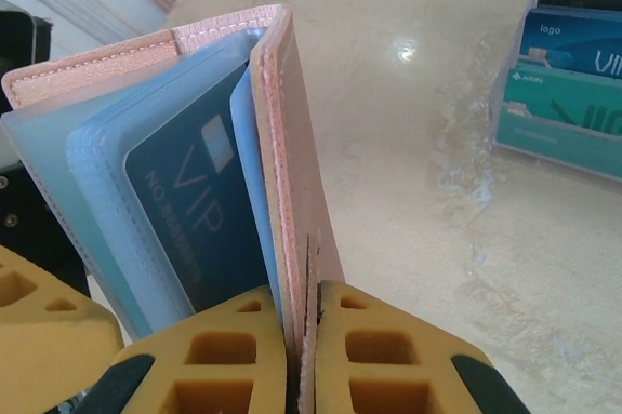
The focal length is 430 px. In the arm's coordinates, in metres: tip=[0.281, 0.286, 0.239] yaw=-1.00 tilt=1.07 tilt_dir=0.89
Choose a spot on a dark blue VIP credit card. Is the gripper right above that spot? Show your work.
Dark blue VIP credit card: pixel (189, 221)
Going straight down, the gripper lands at: (488, 362)
Offset right in the picture ≈ -0.016 m
Offset up in the picture ≈ 0.015 m
Picture right, in the arm's axes = (cos(yaw), sin(yaw)) = (cos(-1.00), sin(-1.00)) = (0.540, -0.841)
Picture up, in the arm's axes = (-sin(yaw), cos(yaw)) = (0.841, 0.540)
Move = offset right × picture right + offset up × picture up = -0.016 × (0.540, -0.841) + 0.015 × (0.841, 0.540) = (0.004, 0.022) m
Goal = tip + move = (0.281, 0.286) + (0.004, 0.022) = (0.285, 0.308) m
Length of the move = √(0.004² + 0.022²) = 0.022 m
Lined up (within 0.02 m)? 0.022 ≥ 0.02, so no
